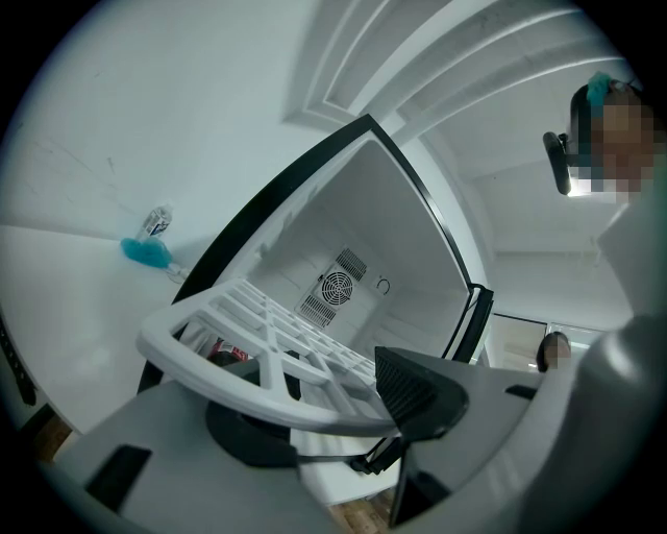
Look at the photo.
**the depth at pixel [473, 234]? I need it in millimeters. Leave out the unit.**
1432

**How far off is pixel [455, 310] from pixel [473, 234]? I need it in millimeters. Leave out the unit.**
1807

**distance camera pixel [292, 200]
I need it in millimeters. Leave out the unit.**
129

**Does pixel [401, 183] or pixel [355, 208] sit farther from the camera?**
pixel [355, 208]

**From where the camera stands, is pixel [470, 226] or pixel [456, 295] closer?**
pixel [456, 295]

**Distance of pixel [455, 310] from the lens? I need it in millimeters. Leave out the unit.**
288

**How distant is pixel [456, 295] from pixel [292, 200]? I need it in millimeters. Leave out the unit.**
376

**Please give distance of pixel [355, 208] from pixel [401, 183]. I need it in millimeters. Leave out the unit.**
117

